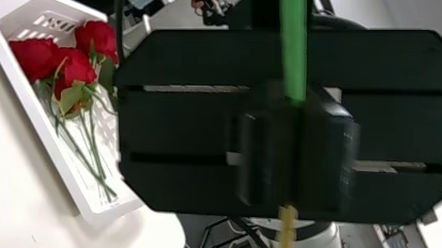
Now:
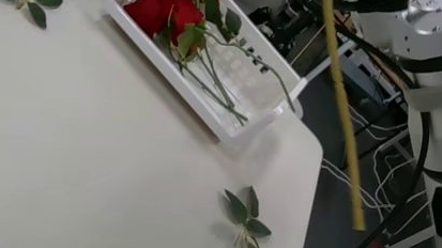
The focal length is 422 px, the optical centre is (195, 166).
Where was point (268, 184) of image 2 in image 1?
out of view
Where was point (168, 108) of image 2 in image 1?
[30, 165]
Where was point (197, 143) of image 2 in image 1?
[53, 212]
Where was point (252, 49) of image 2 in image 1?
hidden
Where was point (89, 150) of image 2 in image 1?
out of view
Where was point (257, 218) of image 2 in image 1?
out of view
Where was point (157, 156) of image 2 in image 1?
out of view
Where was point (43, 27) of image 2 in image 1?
out of view
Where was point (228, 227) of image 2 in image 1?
out of view
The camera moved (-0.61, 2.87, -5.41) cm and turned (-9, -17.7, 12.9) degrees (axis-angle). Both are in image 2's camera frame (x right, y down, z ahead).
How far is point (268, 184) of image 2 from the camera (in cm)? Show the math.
Match in image 1: out of view, so can't triangulate
Estimated depth ~ 78.2 cm
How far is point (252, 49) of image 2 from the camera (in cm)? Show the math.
Match in image 1: hidden, so can't triangulate
Estimated depth ~ 89.5 cm
